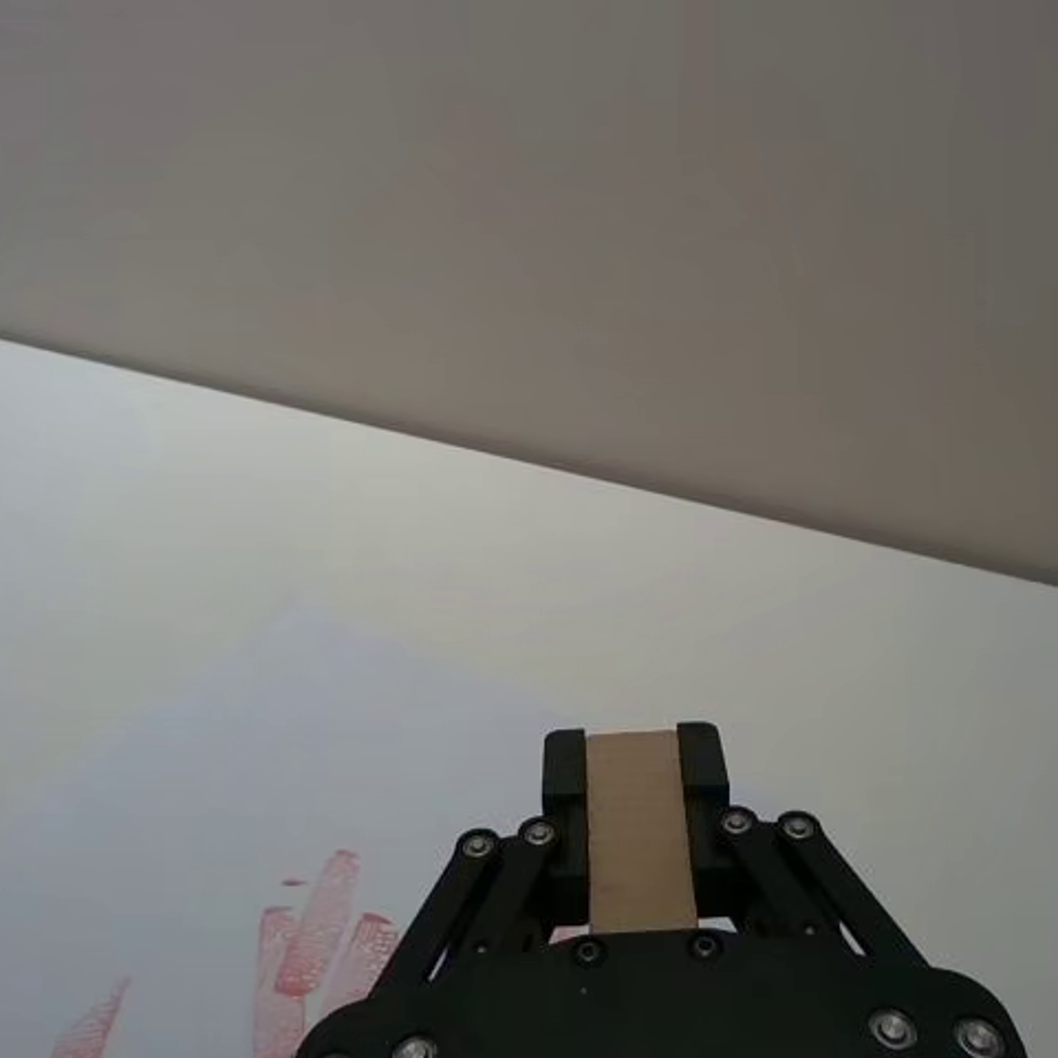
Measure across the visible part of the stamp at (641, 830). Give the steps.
Physical size ≈ 1.6 cm
Opposite edges: (590, 833), (686, 828)
Apparent size = √((686 - 590)² + (833 - 828)²) = 96 px
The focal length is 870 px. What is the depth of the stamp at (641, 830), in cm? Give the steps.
Distance = focal length × physical size / apparent size = 870 × 1.6 / 96 = 14.5 cm
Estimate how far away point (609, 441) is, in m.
0.424
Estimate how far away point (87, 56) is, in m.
0.404
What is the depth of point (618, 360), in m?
0.399
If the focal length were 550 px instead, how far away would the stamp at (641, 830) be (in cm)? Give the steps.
Distance = focal length × physical size / apparent size = 550 × 1.6 / 96 = 9.2 cm
